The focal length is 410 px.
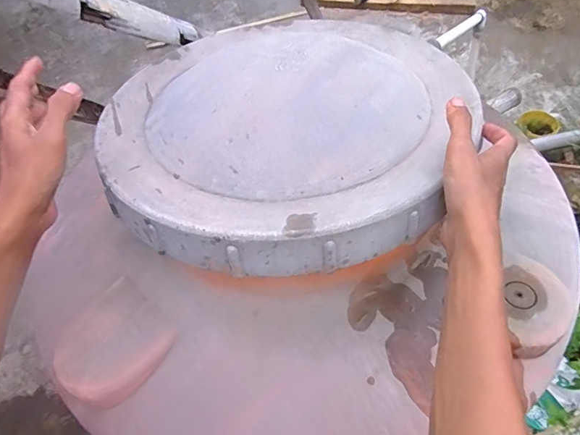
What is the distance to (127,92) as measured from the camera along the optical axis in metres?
0.545

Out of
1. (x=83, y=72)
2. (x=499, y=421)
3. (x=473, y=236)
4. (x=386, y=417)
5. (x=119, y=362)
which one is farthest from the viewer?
(x=83, y=72)

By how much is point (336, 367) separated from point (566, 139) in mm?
1676

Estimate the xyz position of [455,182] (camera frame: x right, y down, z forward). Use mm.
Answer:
(139, -29, 342)

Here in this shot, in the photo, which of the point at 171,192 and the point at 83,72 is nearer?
the point at 171,192

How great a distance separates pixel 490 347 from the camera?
27.7 centimetres

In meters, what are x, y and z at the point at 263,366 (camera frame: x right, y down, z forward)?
(-0.028, 0.159, 0.439)

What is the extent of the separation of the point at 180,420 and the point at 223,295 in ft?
0.436

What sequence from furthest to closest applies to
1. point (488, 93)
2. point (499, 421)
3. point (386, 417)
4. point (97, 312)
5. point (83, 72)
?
point (83, 72), point (488, 93), point (97, 312), point (386, 417), point (499, 421)

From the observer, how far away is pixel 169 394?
44.1 centimetres

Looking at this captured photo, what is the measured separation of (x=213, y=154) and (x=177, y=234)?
0.093 meters

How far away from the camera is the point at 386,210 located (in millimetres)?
359

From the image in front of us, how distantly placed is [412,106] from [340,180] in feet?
0.446

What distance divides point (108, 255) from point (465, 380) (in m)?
0.445

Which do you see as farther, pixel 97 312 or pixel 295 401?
pixel 97 312

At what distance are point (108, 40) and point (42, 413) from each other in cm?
207.1

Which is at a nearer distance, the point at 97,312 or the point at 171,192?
the point at 171,192

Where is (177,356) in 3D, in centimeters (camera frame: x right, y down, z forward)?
(-12.1, 15.1, 45.3)

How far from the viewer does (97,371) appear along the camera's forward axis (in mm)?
443

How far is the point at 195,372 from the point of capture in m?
0.445

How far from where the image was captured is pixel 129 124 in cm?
49.9

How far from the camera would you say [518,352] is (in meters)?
0.422

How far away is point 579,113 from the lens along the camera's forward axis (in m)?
1.949
